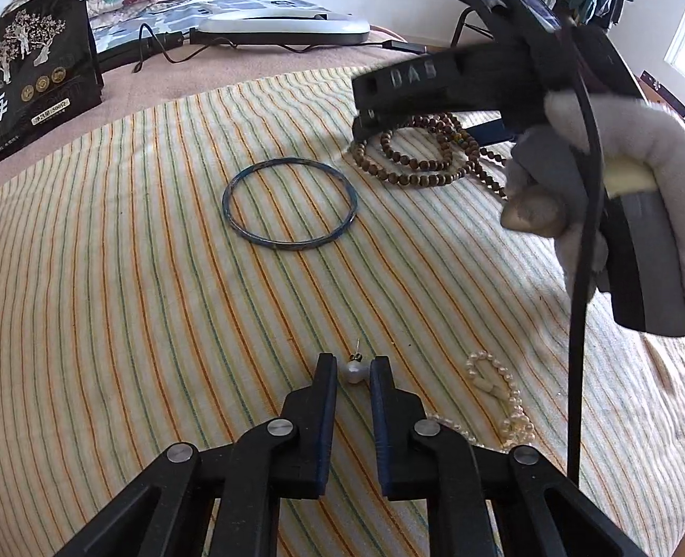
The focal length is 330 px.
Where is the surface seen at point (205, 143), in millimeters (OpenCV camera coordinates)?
(-90, -88, 187)

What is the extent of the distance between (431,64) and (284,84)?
0.588 feet

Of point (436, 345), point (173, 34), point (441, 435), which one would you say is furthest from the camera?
point (173, 34)

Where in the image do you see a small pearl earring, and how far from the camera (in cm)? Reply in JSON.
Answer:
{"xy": [356, 370], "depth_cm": 11.9}

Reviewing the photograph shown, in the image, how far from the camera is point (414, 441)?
0.071 m

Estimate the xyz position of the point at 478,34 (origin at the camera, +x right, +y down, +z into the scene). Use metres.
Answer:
(0.886, -1.620, 1.556)

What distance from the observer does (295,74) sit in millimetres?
262

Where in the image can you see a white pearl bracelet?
(501, 399)

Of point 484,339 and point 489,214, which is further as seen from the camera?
point 489,214

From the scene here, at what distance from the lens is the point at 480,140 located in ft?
0.740

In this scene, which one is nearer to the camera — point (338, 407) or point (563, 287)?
point (338, 407)

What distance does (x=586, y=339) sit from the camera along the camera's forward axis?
5.73 inches

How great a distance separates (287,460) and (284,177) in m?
0.148

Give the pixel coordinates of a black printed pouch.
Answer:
(7, 103)

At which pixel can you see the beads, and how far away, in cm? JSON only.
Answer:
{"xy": [423, 156], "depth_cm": 20.9}

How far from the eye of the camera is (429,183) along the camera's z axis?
19.2 cm

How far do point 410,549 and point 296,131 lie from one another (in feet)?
0.777

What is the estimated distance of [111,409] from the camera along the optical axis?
0.312 ft

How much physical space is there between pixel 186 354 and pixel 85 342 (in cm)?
5.1

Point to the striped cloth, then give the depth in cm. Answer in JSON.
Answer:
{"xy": [138, 277], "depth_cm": 12.8}

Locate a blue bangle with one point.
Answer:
(289, 204)

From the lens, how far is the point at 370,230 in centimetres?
16.4

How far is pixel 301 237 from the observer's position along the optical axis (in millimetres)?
153
